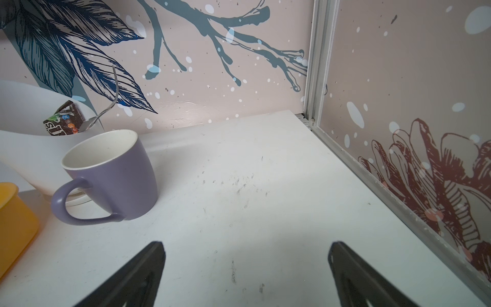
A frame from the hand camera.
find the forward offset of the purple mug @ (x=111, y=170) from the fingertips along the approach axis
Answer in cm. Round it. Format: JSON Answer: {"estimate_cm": 11}
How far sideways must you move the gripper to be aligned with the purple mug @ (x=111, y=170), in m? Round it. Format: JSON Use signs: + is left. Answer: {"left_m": 0.16}
